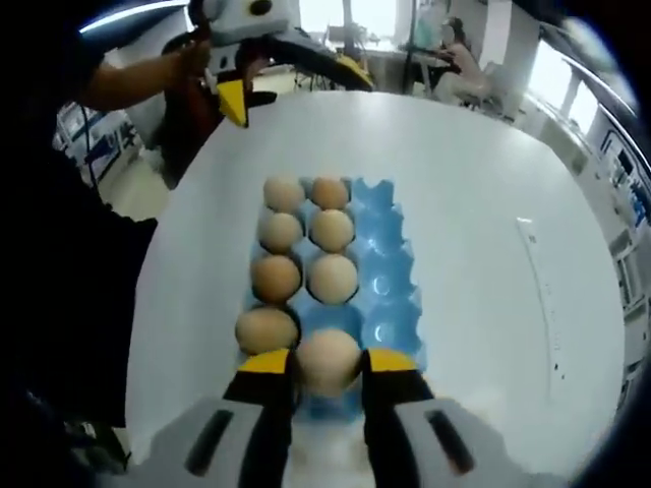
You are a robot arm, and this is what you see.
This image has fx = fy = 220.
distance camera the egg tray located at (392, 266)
approximately 19 cm
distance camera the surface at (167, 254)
approximately 23 cm
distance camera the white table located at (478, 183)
approximately 28 cm
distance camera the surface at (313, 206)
approximately 21 cm
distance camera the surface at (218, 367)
approximately 16 cm
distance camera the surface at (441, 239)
approximately 22 cm
